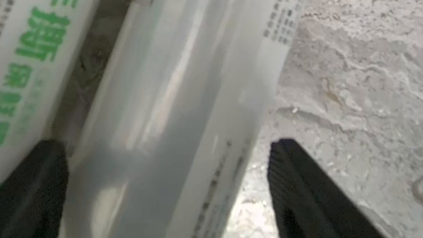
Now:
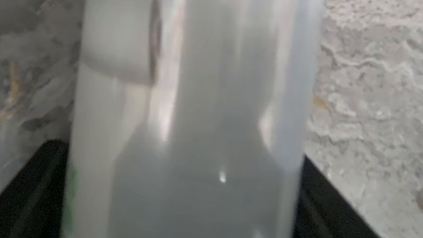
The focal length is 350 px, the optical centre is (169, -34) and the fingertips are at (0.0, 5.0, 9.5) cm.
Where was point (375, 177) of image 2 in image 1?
[377, 165]
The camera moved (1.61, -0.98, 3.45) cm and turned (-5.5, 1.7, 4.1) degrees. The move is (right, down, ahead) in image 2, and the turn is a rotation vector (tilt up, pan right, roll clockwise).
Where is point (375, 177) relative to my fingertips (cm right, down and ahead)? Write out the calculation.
Same point in image 1: (377, 165)
Lens distortion: small
With the camera's turn undone = (377, 165) rotated by (5.5, -1.7, -4.1) degrees = (366, 106)
Parallax in y = 106 - 177 = -71 px
Pixels from centre = 106 - (-34) = 140 px
Depth = (focal length × move down - pixels from centre × move ahead) / parallax = (350 × (-0.98) - 140 × 3.45) / (-71) = (-343 - 483) / (-71) = -826 / (-71) = 11.6 cm
Right of the camera ≈ 6.9 cm
Down from the camera ≈ 6.6 cm
Offset = (right, down, depth) - fingertips = (6.9, 6.6, 11.6) - (0.0, 5.0, 9.5) = (6.9, 1.6, 2.1) cm
If I closed now, would that point be between the fingertips? no
